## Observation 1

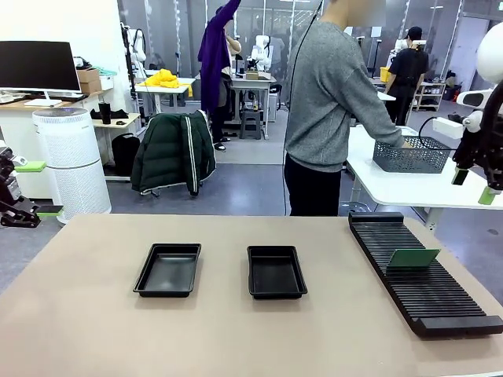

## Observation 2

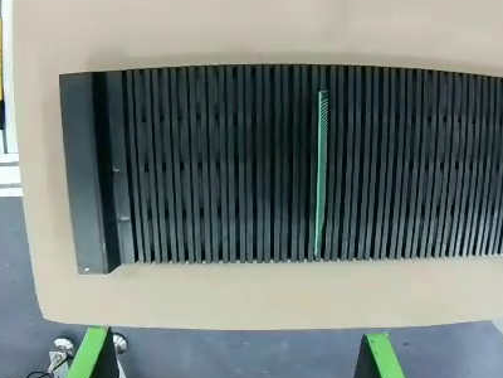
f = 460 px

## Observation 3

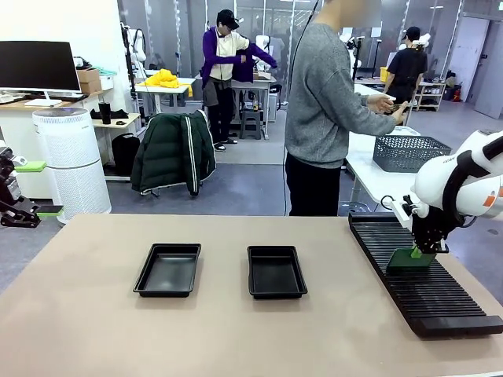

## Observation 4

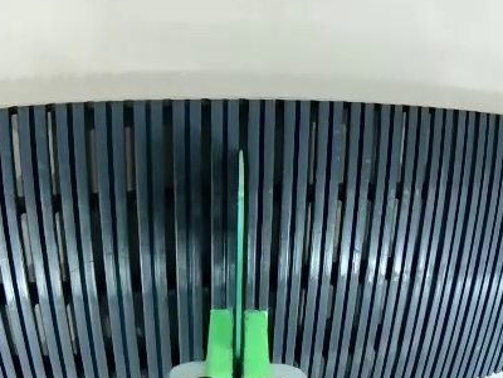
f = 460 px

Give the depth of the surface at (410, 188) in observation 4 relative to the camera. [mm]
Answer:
217
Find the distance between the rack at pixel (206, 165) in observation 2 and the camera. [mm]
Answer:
389
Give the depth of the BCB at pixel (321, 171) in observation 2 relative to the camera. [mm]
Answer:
378
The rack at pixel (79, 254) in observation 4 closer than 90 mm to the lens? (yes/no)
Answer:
no
